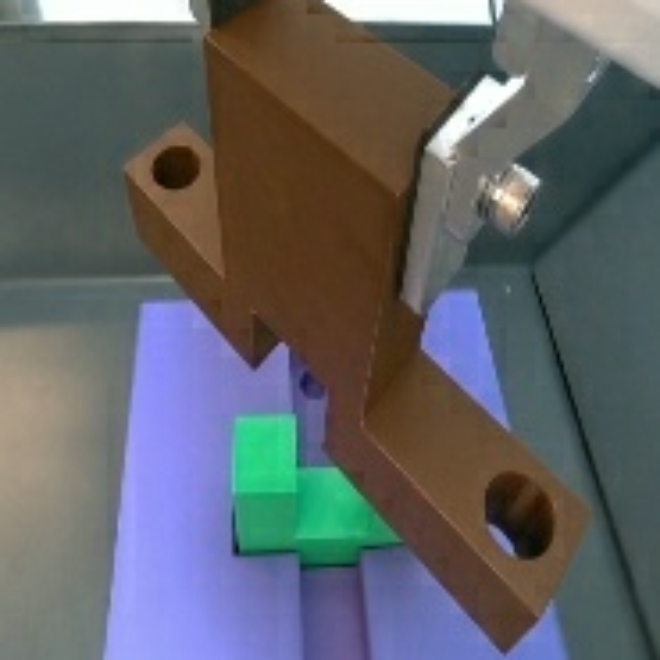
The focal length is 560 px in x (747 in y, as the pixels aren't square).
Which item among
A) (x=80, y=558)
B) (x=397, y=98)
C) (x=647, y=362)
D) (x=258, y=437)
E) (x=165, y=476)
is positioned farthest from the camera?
(x=647, y=362)

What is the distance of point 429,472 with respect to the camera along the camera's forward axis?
0.523 ft

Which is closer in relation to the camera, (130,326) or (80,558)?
(80,558)

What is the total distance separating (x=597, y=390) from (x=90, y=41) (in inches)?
15.34

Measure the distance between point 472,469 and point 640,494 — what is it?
26.3 centimetres

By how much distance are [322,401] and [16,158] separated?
252 mm

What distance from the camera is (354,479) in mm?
178

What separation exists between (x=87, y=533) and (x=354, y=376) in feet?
0.869

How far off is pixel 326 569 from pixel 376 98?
24.0cm

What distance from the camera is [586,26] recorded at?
0.229 feet

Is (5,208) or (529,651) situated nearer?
(529,651)

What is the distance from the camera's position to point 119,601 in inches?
10.95

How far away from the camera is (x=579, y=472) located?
1.302ft

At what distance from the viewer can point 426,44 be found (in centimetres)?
37.5

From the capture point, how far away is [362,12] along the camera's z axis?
42.3 cm

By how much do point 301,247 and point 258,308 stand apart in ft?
0.119

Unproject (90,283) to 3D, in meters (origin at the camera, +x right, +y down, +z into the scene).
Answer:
(-0.190, -0.028, 0.431)

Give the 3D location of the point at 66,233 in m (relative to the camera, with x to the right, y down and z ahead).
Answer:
(-0.203, -0.055, 0.413)

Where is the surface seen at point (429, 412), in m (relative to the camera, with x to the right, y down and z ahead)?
(0.030, 0.018, 0.169)

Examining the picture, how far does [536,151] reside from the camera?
0.424 meters

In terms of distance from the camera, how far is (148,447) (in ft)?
1.039

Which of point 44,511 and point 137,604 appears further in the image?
point 44,511

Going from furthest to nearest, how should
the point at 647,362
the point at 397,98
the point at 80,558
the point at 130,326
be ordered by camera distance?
the point at 130,326 > the point at 647,362 > the point at 80,558 > the point at 397,98
